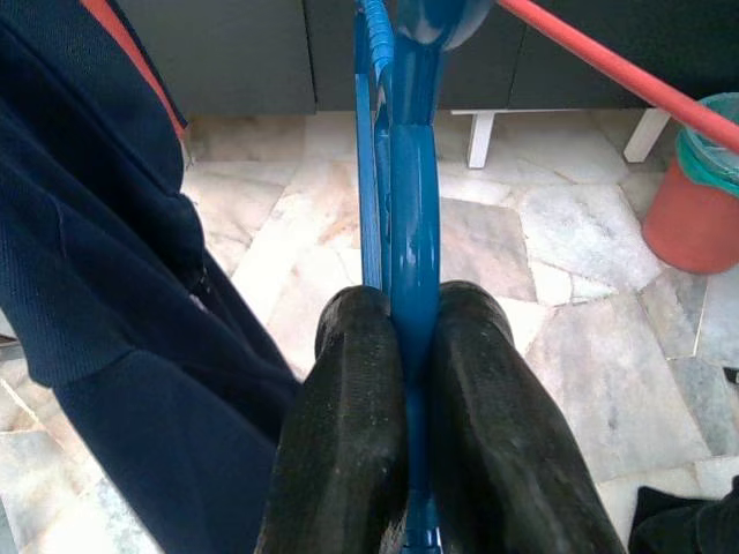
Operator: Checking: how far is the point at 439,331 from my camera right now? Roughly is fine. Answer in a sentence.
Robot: The range from the camera to the point at 439,331 is 3 inches.
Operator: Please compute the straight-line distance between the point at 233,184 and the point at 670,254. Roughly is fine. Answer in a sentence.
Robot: The 3D distance between the point at 233,184 and the point at 670,254 comes to 38 inches.
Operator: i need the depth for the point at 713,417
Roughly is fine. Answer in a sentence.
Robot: Relative to the camera, the point at 713,417 sits at a depth of 31 inches.
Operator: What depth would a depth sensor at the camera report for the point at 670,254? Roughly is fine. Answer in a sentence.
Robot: The camera's distance to the point at 670,254 comes out to 37 inches.
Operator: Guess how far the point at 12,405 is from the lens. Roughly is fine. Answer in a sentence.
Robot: From the lens, the point at 12,405 is about 32 inches away.
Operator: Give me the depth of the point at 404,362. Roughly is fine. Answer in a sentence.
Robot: The point at 404,362 sits 3 inches from the camera.
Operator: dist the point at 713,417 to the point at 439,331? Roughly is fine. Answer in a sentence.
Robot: Measured point to point, the point at 713,417 and the point at 439,331 are 36 inches apart.
